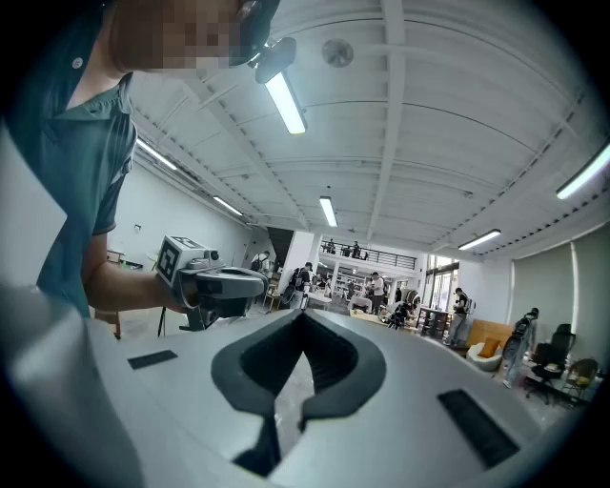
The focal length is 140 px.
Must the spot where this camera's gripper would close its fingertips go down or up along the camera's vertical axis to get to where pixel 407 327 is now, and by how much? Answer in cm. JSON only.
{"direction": "down", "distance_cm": 165.5}

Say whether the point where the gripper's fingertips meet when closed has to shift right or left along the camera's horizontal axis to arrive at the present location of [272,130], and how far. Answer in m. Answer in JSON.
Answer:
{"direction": "left", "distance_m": 0.436}

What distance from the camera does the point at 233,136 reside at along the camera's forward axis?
1.551 meters

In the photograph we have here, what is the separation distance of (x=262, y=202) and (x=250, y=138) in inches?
89.58

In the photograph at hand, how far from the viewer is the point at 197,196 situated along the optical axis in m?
3.584

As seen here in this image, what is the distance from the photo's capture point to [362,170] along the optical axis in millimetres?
1806

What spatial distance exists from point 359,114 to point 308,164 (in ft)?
3.498

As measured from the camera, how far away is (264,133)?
158.9 centimetres

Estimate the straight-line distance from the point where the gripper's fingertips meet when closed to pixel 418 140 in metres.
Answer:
1.870

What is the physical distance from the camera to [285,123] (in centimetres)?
110.1

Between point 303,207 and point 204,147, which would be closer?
point 204,147

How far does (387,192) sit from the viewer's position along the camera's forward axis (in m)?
2.069

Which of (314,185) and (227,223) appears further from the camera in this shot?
(227,223)

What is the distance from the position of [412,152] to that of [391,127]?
514 millimetres

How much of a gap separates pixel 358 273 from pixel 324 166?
17.904 feet

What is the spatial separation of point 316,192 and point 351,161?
1078mm

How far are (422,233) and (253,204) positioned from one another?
189.52 inches

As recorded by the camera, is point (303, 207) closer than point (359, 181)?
No

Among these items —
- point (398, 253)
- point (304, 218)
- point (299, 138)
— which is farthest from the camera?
point (398, 253)

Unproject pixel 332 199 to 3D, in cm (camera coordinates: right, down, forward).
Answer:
(51.4, -84.2, 285.8)

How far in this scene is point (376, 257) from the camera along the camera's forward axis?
6.043 metres

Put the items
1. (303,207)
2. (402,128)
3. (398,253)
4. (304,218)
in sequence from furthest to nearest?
(398,253) > (304,218) > (303,207) > (402,128)

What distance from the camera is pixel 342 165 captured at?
6.051 feet

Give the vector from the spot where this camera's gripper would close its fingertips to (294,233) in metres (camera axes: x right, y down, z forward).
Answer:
(-0.422, -0.313, 4.853)

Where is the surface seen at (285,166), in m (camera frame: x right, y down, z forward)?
(-0.358, -1.221, 2.180)

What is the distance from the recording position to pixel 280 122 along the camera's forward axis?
1374 mm

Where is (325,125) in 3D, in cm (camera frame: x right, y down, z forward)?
(19.9, -125.6, 130.2)
